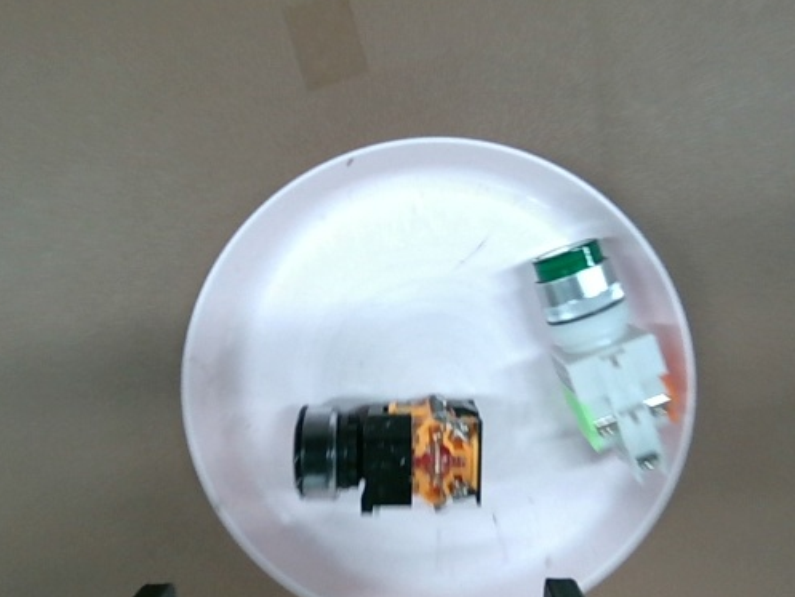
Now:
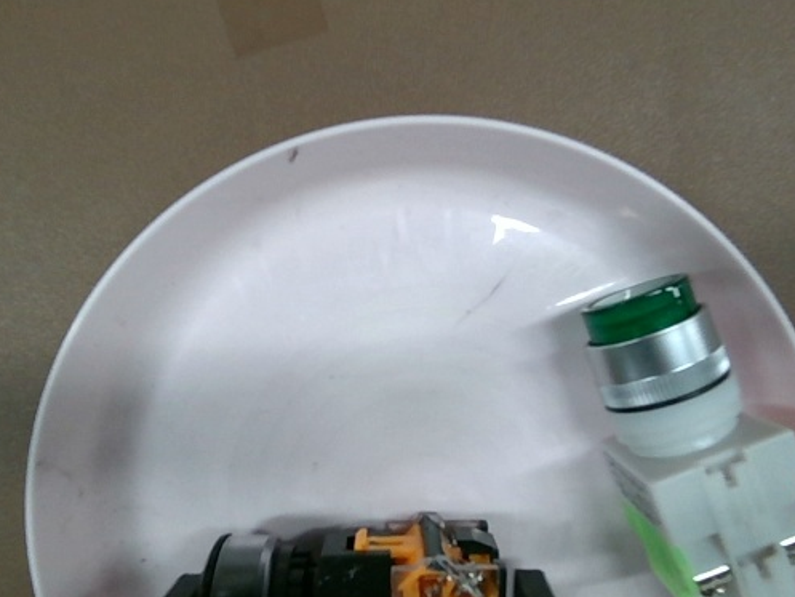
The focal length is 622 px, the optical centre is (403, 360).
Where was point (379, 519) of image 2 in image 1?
[404, 398]
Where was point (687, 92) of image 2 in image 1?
[609, 113]
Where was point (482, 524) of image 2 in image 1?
[470, 401]
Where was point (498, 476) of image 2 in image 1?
[481, 370]
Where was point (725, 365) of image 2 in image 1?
[619, 294]
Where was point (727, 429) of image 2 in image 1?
[618, 334]
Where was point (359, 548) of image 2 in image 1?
[391, 411]
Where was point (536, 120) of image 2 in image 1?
[508, 133]
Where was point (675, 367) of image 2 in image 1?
[587, 295]
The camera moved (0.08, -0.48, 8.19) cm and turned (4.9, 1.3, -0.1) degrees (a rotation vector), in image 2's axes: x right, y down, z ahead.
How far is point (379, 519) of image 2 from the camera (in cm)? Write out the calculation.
In image 1: (404, 398)
Lens distortion: small
Without the rotation = (404, 398) rotated by (-4.9, -1.3, 0.1) degrees = (390, 452)
Disparity in y = 452 - 519 = -67 px
Pixels from centre = 452 - 360 = 92 px
Depth = (focal length * move down - pixels from centre * move ahead) / disparity = (622 * (-0.48) - 92 * 8.19) / (-67) = (-298.56 - 753.48) / (-67) = -1052.04 / (-67) = 15.7 cm
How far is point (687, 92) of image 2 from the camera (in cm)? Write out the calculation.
In image 1: (609, 113)
Lens distortion: small
Without the rotation = (609, 113) rotated by (-4.9, -1.3, 0.1) degrees = (588, 175)
Disparity in x = 588 - 687 = -99 px
Pixels from centre = 588 - 403 = 185 px
Depth = (focal length * move right - pixels from centre * move ahead) / disparity = (622 * 0.08 - 185 * 8.19) / (-99) = (49.76 - 1515.15) / (-99) = -1465.39 / (-99) = 14.8 cm
